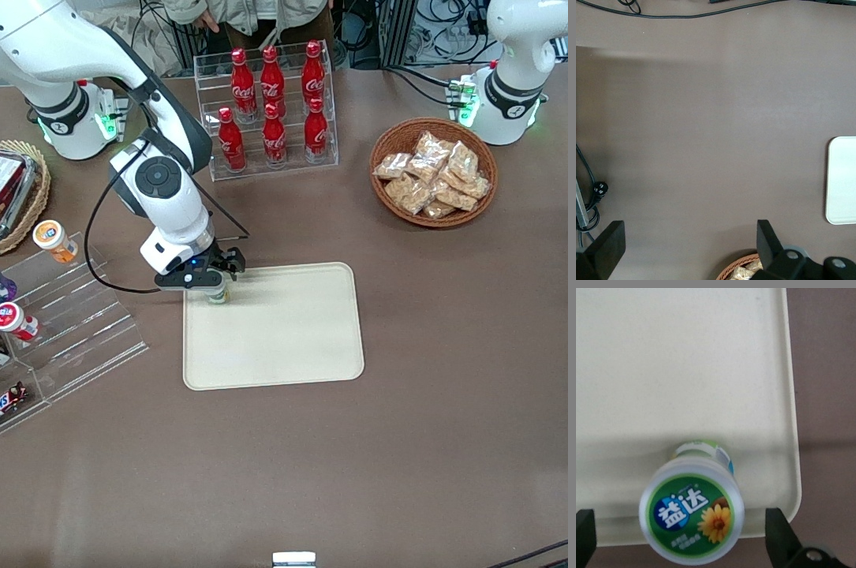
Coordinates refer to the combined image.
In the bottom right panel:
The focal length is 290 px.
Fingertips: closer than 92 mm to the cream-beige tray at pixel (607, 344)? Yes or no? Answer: no
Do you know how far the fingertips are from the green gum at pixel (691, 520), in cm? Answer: The gap is 0.7 cm.
